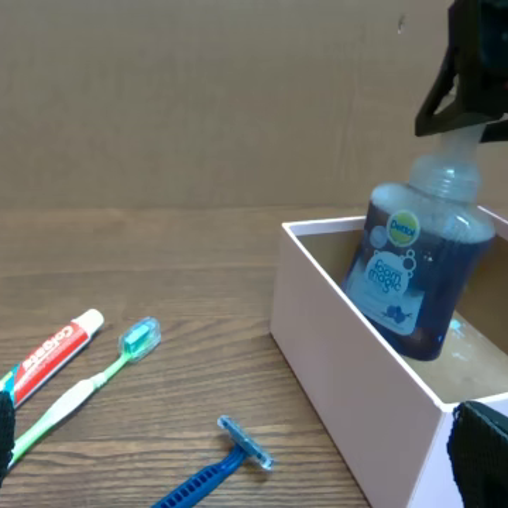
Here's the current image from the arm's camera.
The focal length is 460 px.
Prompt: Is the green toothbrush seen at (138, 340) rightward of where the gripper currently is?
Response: no

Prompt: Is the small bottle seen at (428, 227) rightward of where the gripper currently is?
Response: yes

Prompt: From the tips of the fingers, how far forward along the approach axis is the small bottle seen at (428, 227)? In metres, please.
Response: about 0.178 m

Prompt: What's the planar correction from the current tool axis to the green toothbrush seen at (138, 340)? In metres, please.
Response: 0.070 m left / 0.141 m down

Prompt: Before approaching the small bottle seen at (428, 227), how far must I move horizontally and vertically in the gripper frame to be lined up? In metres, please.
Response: 0.116 m right / 0.031 m down

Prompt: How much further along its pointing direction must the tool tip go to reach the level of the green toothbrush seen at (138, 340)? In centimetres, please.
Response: about 21.5 cm

